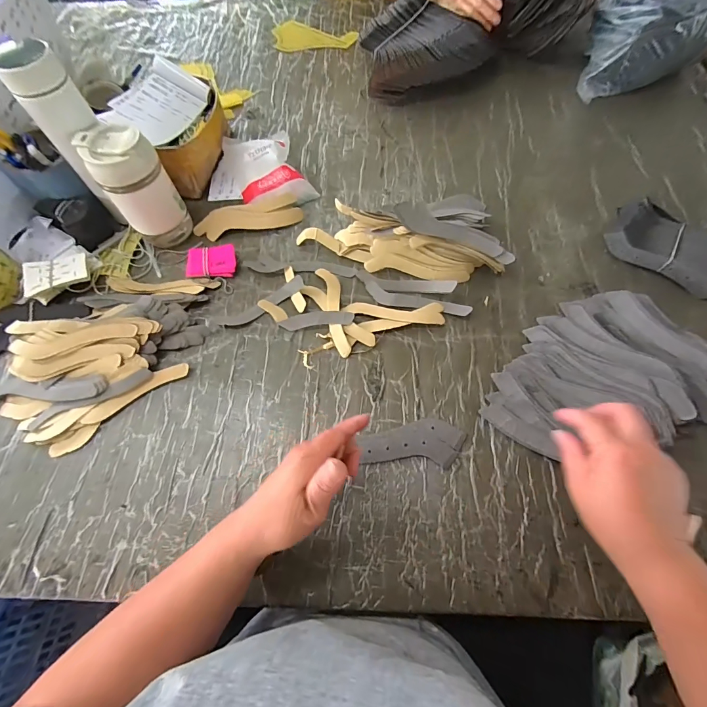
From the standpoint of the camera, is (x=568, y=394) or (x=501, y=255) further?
(x=501, y=255)

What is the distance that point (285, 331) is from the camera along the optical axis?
502 millimetres

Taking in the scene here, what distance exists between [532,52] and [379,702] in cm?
101.8

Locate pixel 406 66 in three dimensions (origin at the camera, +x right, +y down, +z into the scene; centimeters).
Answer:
(9.5, -51.6, 64.7)

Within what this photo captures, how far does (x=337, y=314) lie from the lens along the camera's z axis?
493 mm

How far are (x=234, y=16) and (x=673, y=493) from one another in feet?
3.90

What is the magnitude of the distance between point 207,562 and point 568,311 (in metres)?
0.48

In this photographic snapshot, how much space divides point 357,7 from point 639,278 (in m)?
0.86

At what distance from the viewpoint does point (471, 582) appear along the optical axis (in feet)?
1.19

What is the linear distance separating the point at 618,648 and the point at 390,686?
34.6 centimetres

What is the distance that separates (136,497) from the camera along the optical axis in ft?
1.38

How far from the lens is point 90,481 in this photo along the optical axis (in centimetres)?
42.8

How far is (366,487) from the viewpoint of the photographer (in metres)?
0.41

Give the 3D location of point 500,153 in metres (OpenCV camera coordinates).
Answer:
(0.261, -0.355, 0.636)

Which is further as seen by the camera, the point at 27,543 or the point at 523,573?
the point at 27,543

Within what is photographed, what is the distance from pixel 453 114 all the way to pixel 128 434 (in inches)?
30.23

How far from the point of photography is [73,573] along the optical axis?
38.8 cm

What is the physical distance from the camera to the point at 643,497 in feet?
0.90

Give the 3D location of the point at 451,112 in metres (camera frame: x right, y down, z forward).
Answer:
(0.191, -0.467, 0.697)

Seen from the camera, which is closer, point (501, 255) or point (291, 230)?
point (501, 255)

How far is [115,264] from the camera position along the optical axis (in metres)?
0.56

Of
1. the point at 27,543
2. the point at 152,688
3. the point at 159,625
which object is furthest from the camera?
the point at 27,543

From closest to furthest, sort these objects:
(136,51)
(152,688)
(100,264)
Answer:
(152,688)
(100,264)
(136,51)
